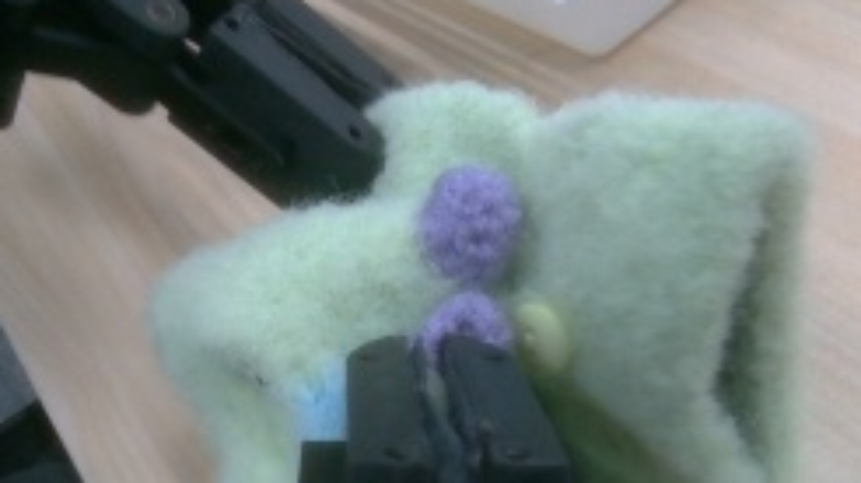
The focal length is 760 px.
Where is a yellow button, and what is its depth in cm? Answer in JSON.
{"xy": [547, 351], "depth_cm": 9.4}
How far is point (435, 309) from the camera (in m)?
0.101
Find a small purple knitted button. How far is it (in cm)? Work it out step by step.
Location: (470, 215)
Endpoints: (448, 274), (492, 171)
Apparent span = √((492 − 448)² + (274 − 171)²) = 112 px
Real span ≈ 1.5 cm
Distance from the camera = focal length × real span ÷ apparent span = 760 × 1.5 ÷ 112 = 10.2 cm
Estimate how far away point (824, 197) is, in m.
0.169
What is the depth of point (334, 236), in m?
0.106
